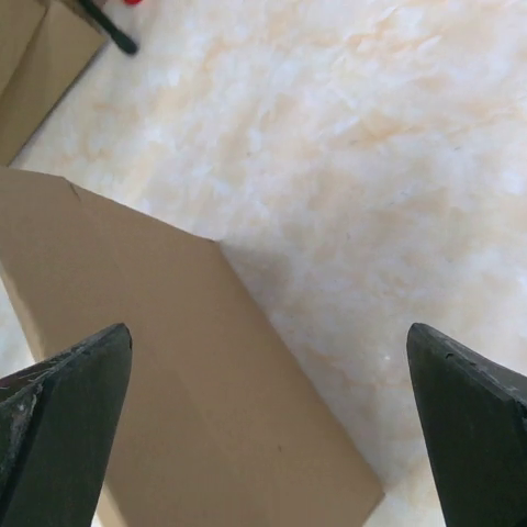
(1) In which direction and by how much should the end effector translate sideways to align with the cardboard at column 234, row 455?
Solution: Measured sideways from the fingers, the position of the cardboard at column 234, row 455 is 19 mm to the left.
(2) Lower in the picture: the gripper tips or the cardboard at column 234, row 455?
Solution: In the picture, the cardboard at column 234, row 455 appears lower than the gripper tips.
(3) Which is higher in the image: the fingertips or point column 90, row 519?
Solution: In the image, the fingertips appear higher than point column 90, row 519.
